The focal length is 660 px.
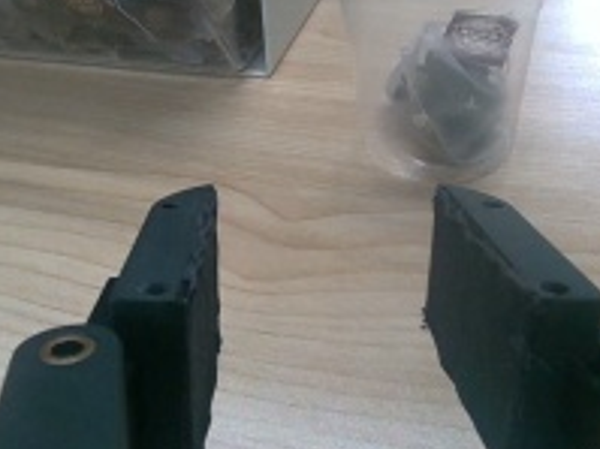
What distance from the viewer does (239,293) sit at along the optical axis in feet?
0.609

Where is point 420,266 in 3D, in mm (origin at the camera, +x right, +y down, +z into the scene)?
(33, 12, 185)

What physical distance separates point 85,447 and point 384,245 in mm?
144

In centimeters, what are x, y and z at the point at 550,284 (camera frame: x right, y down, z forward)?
(2.8, 0.7, 7.5)

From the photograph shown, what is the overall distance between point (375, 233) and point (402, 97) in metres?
0.040

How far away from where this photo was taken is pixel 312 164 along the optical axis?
0.220 m

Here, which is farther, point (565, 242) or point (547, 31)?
point (547, 31)

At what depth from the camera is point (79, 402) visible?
60 millimetres

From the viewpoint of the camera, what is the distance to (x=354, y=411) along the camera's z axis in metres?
0.157

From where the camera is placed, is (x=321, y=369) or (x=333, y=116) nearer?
(x=321, y=369)

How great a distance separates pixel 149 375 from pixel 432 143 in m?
0.142

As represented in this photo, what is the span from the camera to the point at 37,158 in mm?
242

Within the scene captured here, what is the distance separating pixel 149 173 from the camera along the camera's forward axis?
0.228m

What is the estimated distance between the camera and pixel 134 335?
7.2 centimetres

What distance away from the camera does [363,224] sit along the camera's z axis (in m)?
0.199

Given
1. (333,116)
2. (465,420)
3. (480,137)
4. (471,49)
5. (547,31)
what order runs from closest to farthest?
(465,420), (471,49), (480,137), (333,116), (547,31)

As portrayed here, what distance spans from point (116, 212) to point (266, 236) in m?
0.054

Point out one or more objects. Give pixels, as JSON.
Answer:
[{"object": "clear plastic cup", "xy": [447, 7]}]
